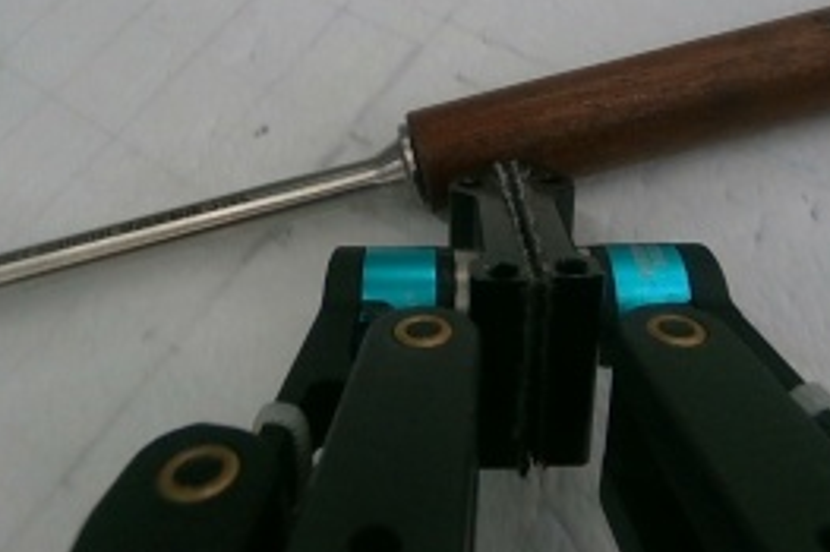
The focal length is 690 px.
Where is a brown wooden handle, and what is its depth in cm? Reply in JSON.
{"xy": [585, 121], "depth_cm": 11.0}
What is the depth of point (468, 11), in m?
0.14
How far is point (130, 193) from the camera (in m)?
0.12
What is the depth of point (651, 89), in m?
0.11
